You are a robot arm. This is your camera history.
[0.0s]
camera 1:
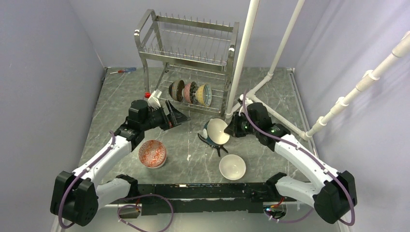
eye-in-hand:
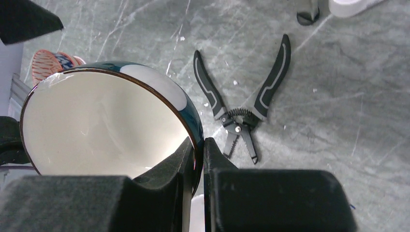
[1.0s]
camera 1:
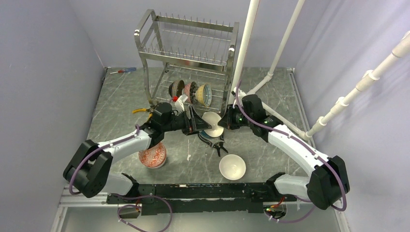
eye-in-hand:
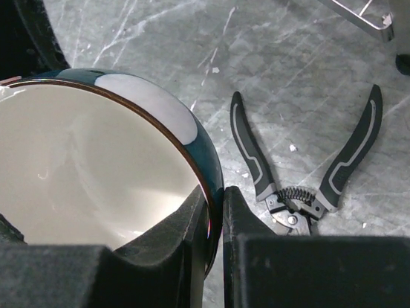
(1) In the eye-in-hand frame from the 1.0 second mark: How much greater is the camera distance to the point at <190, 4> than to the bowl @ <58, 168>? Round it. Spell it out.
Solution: Nineteen centimetres
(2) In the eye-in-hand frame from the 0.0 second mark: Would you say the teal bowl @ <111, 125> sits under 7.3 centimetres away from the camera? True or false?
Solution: False
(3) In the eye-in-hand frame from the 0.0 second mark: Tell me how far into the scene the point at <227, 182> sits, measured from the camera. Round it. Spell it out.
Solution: Four centimetres
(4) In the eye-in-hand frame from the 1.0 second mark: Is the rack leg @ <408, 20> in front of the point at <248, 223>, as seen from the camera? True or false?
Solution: False
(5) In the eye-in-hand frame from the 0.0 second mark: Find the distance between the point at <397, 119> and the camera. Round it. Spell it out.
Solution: Twenty-one centimetres
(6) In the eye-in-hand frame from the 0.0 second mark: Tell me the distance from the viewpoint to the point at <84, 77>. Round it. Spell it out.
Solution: Twelve centimetres
